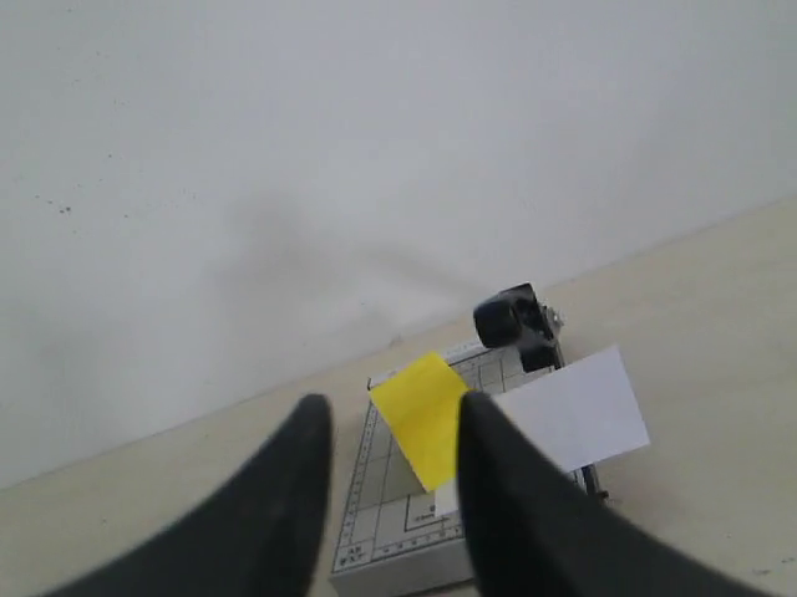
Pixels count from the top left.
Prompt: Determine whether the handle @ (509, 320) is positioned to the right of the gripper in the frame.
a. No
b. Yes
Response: b

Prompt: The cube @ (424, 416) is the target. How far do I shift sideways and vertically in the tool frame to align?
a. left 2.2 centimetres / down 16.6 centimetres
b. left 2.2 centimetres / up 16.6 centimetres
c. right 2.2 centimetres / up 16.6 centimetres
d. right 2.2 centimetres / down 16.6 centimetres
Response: d

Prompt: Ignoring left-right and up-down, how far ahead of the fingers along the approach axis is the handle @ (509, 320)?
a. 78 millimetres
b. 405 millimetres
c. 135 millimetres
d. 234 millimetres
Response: c

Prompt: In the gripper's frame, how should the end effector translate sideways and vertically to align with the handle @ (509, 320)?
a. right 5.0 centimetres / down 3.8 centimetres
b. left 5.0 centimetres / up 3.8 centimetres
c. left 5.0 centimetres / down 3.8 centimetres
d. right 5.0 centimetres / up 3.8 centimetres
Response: a

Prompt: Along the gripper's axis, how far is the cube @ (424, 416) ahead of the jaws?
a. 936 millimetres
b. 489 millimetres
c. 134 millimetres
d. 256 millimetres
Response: d

